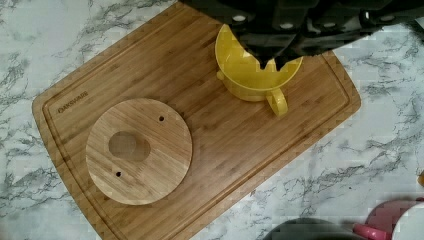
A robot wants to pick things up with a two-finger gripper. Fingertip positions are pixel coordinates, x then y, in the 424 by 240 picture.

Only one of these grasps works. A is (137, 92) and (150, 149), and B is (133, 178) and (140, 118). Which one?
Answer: B

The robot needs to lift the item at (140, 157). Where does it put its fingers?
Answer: [[122, 168], [139, 127]]

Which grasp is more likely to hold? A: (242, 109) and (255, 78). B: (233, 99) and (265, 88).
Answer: A

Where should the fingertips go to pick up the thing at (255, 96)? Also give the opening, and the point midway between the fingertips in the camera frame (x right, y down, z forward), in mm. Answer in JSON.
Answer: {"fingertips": [[242, 103], [252, 83]], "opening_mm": 31, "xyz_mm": [40, -30, 403]}

